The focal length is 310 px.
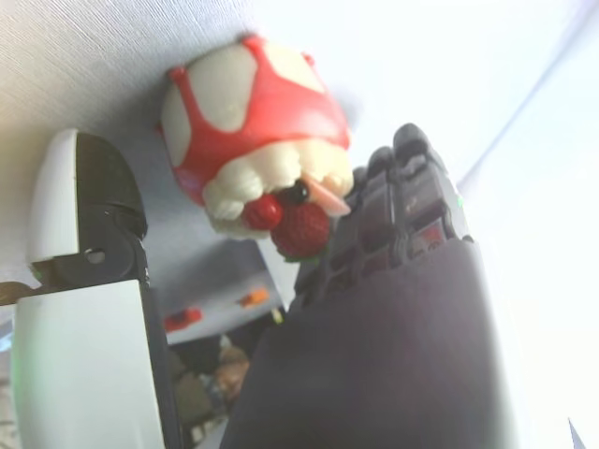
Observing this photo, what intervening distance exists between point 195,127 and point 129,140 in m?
0.042

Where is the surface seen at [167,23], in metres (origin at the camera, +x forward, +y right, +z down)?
(0.088, -0.044, -0.062)

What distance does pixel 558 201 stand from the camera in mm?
314

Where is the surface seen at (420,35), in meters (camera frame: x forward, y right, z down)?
(0.141, 0.046, -0.094)

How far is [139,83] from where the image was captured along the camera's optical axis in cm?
10.0

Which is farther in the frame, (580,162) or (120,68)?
(580,162)

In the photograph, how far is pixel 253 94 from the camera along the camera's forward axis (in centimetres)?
9.5

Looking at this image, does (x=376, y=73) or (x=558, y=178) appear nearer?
(x=376, y=73)

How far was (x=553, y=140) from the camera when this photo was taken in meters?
0.275

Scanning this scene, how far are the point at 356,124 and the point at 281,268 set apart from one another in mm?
112

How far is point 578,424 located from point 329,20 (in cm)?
66.2

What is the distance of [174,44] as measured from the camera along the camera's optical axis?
94 mm

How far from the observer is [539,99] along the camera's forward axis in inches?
10.22

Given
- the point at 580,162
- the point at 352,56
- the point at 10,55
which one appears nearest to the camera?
the point at 10,55

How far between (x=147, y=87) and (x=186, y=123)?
0.87 inches

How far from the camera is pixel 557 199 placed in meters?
0.313

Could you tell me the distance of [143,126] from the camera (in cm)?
11.6

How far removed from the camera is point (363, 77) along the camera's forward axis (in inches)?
5.84

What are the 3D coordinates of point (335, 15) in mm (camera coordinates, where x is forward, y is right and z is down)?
(111, 5, -81)

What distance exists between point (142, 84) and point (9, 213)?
8.2 cm

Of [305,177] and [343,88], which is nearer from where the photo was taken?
[305,177]

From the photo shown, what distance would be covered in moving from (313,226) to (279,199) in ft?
0.049

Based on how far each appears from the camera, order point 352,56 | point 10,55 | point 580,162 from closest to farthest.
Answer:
1. point 10,55
2. point 352,56
3. point 580,162
